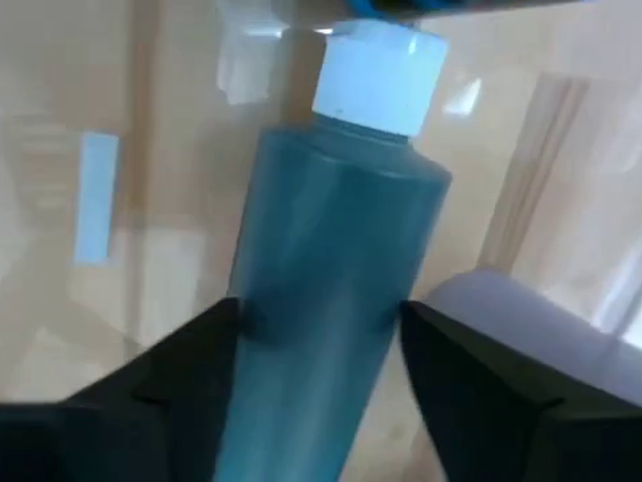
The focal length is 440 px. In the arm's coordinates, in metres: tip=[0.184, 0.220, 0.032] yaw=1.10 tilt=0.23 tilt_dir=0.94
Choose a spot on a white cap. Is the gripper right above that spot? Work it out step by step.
White cap: at (384, 58)
Going straight down, the gripper lands at: (321, 317)
Offset right in the image ~ 0.011 m
Offset up in the image ~ 0.060 m
Image right, in the arm's axes = (cos(yaw), sin(yaw)) = (cos(1.10), sin(1.10)) = (0.454, 0.891)
Image up, in the arm's axes = (-sin(yaw), cos(yaw)) = (-0.891, 0.454)
Move = offset right * image right + offset up * image up = 0.011 * (0.454, 0.891) + 0.060 * (-0.891, 0.454) = (-0.048, 0.037) m
Goal = tip + move = (0.184, 0.220) + (-0.048, 0.037) = (0.136, 0.257) m
Distance to move = sqrt((-0.048)**2 + 0.037**2) = 0.061 m
Lined up (within 0.02 m)? 0.061 >= 0.02, so no
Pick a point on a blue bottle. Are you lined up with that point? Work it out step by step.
Blue bottle: at (347, 194)
Going straight down, the gripper lands at: (321, 317)
Offset right in the image ~ 0.000 m
Offset up in the image ~ 0.035 m
Image right, in the arm's axes = (cos(yaw), sin(yaw)) = (cos(1.10), sin(1.10)) = (0.454, 0.891)
Image up, in the arm's axes = (-sin(yaw), cos(yaw)) = (-0.891, 0.454)
Move = offset right * image right + offset up * image up = 0.000 * (0.454, 0.891) + 0.035 * (-0.891, 0.454) = (-0.031, 0.016) m
Goal = tip + move = (0.184, 0.220) + (-0.031, 0.016) = (0.153, 0.236) m
Distance to move = sqrt((-0.031)**2 + 0.016**2) = 0.035 m
Lined up (within 0.02 m)? 0.035 >= 0.02, so no
